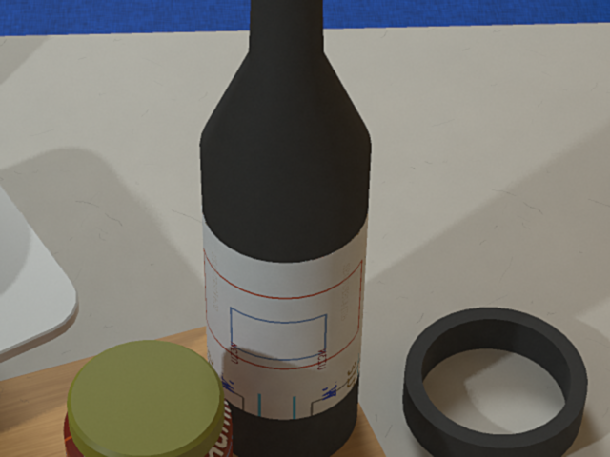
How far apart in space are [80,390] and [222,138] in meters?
0.125

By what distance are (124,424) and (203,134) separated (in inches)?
5.17

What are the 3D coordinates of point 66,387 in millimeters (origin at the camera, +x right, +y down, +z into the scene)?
(-124, 83, 944)

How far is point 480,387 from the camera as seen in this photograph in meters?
0.950

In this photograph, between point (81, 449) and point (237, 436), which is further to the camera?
point (237, 436)

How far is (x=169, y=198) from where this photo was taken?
1044 millimetres

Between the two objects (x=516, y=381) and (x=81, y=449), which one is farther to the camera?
(x=516, y=381)

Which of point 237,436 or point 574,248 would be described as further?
point 574,248

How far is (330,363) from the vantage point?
2.827ft

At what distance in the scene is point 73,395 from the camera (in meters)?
0.784

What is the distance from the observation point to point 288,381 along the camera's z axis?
2.823 feet

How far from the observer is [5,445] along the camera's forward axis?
918 millimetres

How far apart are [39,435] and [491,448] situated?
22.7cm

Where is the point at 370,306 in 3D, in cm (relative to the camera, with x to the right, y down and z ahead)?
(3.5, 4.2, 98.8)

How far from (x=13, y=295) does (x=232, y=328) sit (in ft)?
0.375

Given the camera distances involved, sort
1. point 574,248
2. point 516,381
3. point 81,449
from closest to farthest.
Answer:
point 81,449 → point 516,381 → point 574,248

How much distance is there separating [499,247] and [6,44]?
1.122 feet

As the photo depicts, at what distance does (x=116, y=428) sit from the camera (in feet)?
2.533

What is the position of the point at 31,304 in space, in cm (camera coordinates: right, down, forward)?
(-13.2, 3.7, 88.0)

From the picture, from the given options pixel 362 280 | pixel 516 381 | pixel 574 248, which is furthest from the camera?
pixel 574 248

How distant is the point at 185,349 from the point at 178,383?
19 mm

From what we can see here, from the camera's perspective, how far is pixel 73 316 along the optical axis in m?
0.878

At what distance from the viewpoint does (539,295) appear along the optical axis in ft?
3.265
